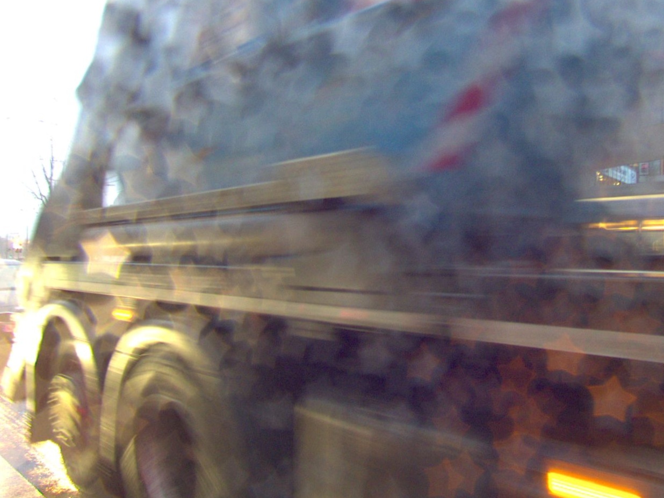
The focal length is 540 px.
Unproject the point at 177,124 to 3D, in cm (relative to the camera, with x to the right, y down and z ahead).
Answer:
(-86, -68, 308)

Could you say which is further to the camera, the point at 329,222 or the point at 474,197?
the point at 474,197

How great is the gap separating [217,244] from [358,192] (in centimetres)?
58

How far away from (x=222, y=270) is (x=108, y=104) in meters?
1.42

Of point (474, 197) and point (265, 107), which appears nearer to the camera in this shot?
point (474, 197)

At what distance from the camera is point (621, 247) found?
1.74 m

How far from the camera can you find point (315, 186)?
1944 mm

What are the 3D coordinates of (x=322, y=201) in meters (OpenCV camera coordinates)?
(-0.03, -0.17, 2.01)

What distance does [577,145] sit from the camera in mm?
3081

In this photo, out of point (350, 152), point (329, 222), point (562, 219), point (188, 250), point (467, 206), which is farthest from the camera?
point (562, 219)

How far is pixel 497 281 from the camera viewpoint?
2887mm

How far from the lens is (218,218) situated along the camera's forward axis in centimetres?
240

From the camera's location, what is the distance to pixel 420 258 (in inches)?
93.1

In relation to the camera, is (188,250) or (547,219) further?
(547,219)

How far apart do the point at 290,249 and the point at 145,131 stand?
1923mm

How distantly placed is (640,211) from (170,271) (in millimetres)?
2025

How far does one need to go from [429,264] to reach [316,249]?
74 centimetres

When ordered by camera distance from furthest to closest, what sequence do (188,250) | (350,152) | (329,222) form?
(188,250) → (350,152) → (329,222)

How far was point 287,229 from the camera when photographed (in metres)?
1.88

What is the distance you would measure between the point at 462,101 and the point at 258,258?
1.00 m

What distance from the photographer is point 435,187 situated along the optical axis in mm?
2238

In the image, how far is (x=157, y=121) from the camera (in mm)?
3258

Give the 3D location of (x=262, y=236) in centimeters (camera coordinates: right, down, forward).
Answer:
(-26, -5, 207)
